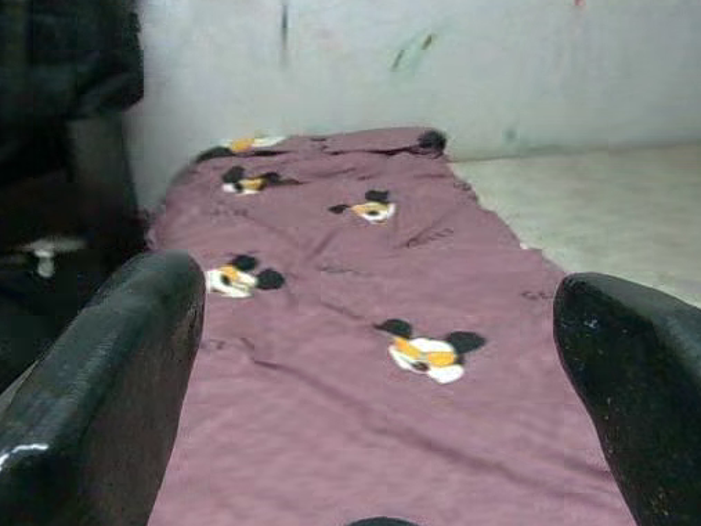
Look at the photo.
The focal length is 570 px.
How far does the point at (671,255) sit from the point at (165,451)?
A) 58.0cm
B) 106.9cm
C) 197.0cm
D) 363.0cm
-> B
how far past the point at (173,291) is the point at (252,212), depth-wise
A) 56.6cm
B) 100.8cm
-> B
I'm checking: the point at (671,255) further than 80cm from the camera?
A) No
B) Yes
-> B
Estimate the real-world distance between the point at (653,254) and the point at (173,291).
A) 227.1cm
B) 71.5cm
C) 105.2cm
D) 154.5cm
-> C
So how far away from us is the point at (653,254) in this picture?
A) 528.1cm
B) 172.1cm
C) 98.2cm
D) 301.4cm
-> C
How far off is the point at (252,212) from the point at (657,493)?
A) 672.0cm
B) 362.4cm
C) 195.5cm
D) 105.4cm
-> D
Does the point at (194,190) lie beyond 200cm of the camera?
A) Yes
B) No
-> B
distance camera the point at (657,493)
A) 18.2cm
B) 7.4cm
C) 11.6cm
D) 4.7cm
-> B
